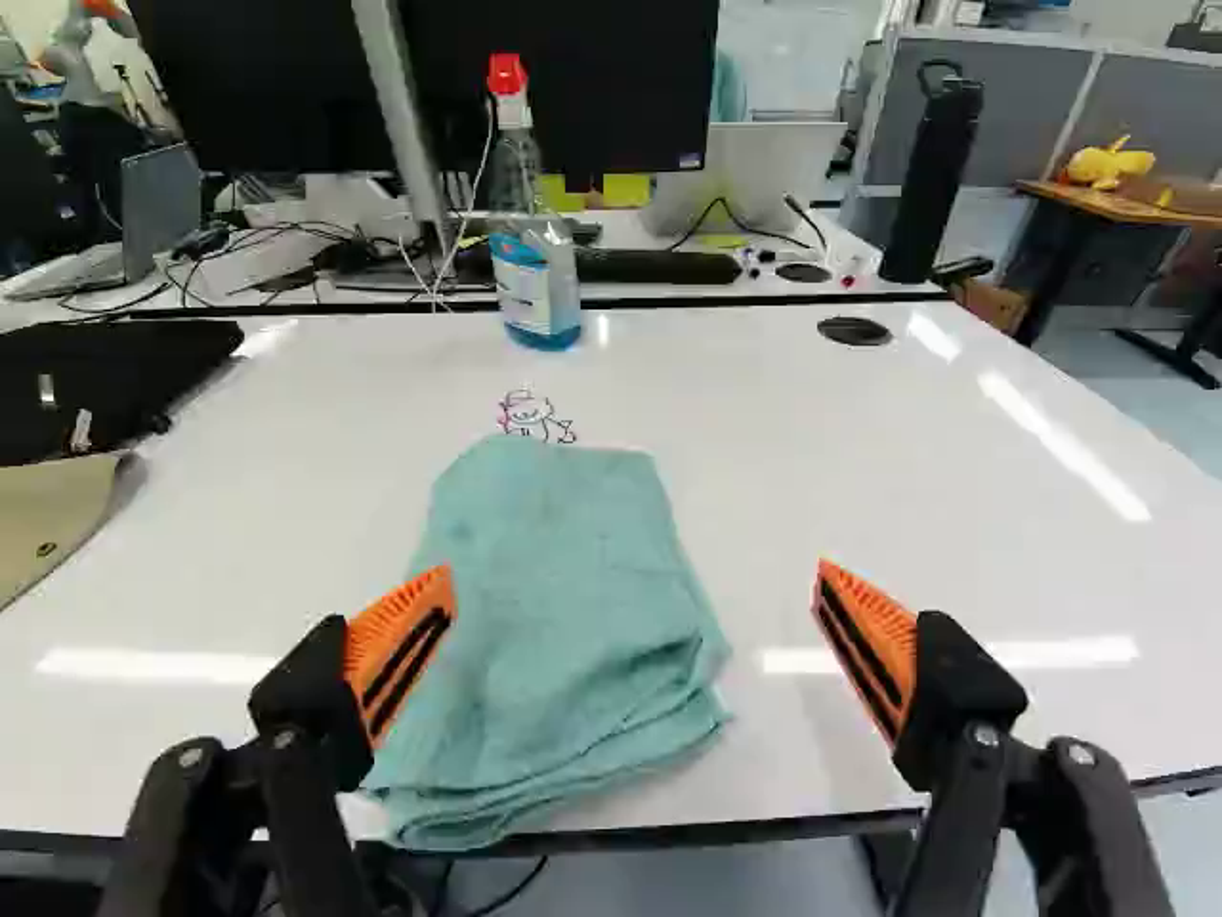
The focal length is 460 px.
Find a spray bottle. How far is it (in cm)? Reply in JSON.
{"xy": [533, 239], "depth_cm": 47.9}
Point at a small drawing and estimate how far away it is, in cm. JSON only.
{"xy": [533, 415], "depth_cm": 44.2}
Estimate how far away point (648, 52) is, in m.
0.52
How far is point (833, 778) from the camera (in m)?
0.21
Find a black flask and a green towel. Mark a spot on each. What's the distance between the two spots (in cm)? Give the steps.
Black flask: pixel (932, 174), depth ≈ 63.8 cm
Green towel: pixel (552, 623), depth ≈ 23.3 cm
Difference across the image ≈ 69.3 cm
Depth difference = 63.8 - 23.3 = 40.5 cm
Total distance = √(difference across the image² + depth difference²) = √(69.3² + 40.5²) = 80.3 cm
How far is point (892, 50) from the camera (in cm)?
140.0
